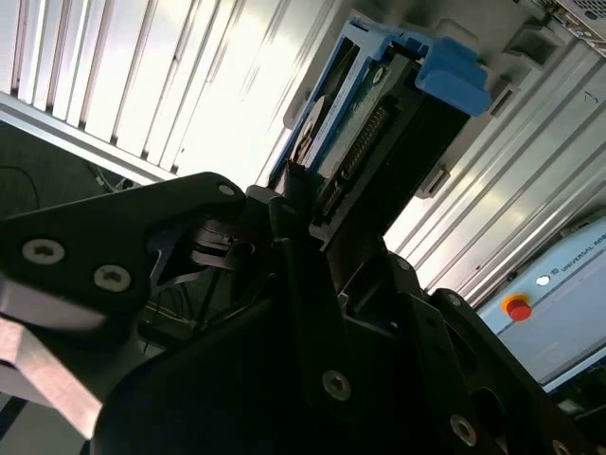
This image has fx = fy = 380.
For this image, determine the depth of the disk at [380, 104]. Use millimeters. 109 mm
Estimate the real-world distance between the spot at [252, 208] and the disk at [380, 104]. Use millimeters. 49 mm
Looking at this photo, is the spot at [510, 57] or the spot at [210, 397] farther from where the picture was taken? The spot at [510, 57]
